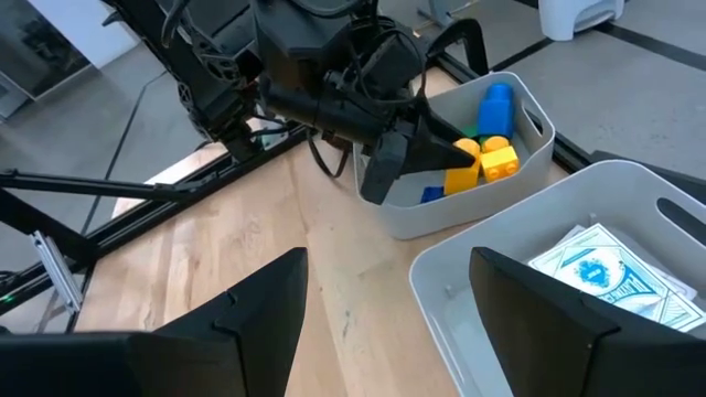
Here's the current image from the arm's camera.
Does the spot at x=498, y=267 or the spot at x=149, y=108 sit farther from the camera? The spot at x=149, y=108.
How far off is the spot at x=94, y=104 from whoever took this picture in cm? Approx. 450 centimeters.
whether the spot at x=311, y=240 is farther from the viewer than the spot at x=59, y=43 No.
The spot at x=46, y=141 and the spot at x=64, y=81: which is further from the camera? The spot at x=64, y=81.
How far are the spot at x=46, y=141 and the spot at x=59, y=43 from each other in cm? Approx. 145 centimeters.
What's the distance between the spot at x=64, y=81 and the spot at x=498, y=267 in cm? Approx. 678 centimeters.
